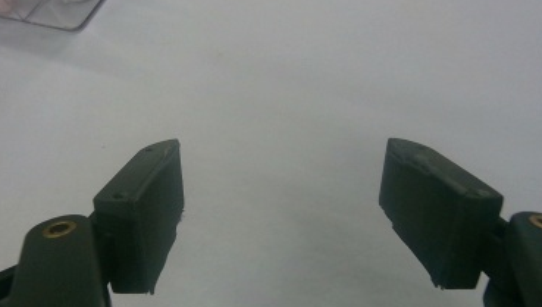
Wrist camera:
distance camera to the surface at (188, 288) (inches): 5.1
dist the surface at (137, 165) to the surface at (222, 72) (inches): 4.4
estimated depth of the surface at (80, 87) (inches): 7.1
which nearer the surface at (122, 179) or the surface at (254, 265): surface at (122, 179)
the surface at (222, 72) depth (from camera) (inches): 7.1
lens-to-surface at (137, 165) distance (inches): 3.2
